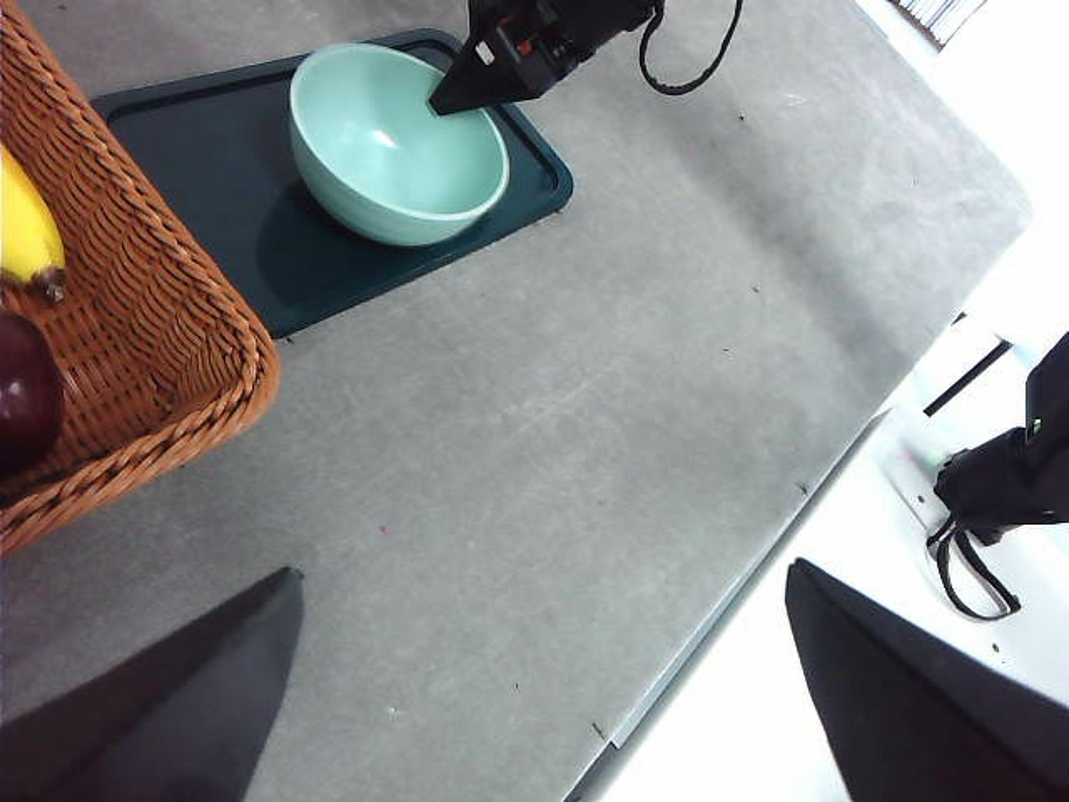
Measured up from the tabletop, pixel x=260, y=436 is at 0.00 m.
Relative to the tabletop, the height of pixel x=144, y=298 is 0.04 m.
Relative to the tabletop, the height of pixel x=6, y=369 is 0.06 m.
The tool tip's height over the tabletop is 0.24 m.
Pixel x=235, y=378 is 0.06 m above the tabletop.
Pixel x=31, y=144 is 0.04 m above the tabletop.
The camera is 0.35 m above the tabletop.
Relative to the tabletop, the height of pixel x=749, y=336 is 0.00 m.
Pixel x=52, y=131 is 0.05 m above the tabletop.
